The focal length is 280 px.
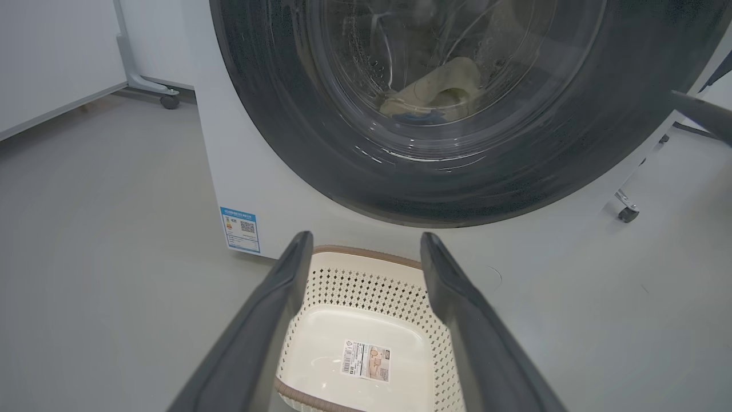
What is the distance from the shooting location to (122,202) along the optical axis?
654 millimetres

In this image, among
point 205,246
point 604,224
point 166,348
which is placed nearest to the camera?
point 166,348

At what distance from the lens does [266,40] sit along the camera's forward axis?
29.1 cm

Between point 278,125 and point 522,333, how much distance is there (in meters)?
0.596

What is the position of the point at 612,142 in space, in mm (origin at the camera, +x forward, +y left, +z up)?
(295, -269, 65)

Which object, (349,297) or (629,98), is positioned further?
(349,297)

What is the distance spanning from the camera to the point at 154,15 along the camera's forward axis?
0.863 m

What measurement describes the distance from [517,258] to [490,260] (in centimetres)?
4.4

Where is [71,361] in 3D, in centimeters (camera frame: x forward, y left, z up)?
(39.6, 44.8, -24.3)

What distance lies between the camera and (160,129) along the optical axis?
3.046 ft

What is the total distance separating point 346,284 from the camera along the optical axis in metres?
0.507

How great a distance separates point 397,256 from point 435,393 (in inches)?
8.43

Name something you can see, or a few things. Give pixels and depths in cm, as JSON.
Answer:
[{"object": "door", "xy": [319, 143], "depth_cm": 34.7}]

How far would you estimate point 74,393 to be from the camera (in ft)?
1.207

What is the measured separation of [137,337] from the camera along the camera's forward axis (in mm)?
440

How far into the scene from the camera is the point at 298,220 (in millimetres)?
482

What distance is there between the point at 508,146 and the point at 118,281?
0.696 metres

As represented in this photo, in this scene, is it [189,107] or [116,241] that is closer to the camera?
[116,241]
